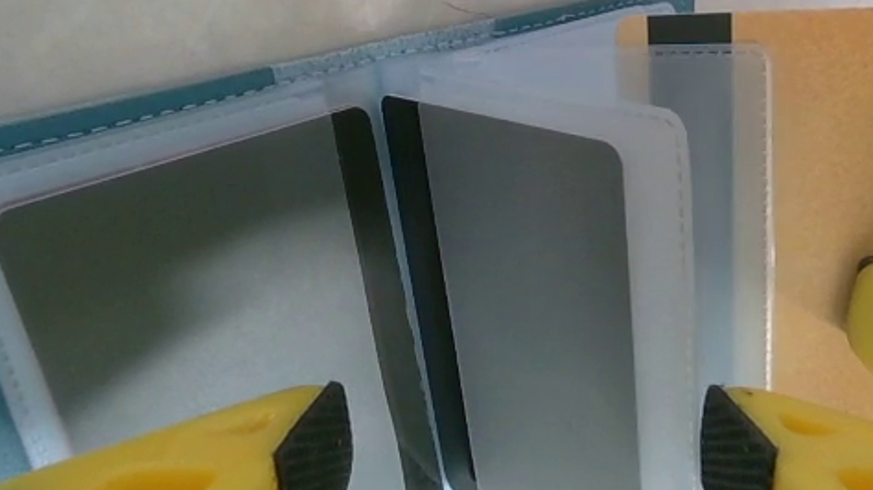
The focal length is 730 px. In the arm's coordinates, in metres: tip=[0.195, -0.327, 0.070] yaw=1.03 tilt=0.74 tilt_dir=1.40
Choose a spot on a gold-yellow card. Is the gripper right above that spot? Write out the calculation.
Gold-yellow card: pixel (872, 179)
Spot straight below the gripper: (363, 317)
Offset right in the image ≈ 0.051 m
Offset up in the image ≈ 0.027 m
Image right, in the arm's axes = (cos(yaw), sin(yaw)) = (cos(1.03), sin(1.03)) = (0.515, 0.857)
Image up, in the arm's axes = (-sin(yaw), cos(yaw)) = (-0.857, 0.515)
Move = offset right × image right + offset up × image up = 0.051 × (0.515, 0.857) + 0.027 × (-0.857, 0.515) = (0.003, 0.058) m
Goal = tip + move = (0.195, -0.327) + (0.003, 0.058) = (0.198, -0.269) m
Distance to move = √(0.003² + 0.058²) = 0.058 m
Lined up (within 0.02 m)? 0.058 ≥ 0.02, so no
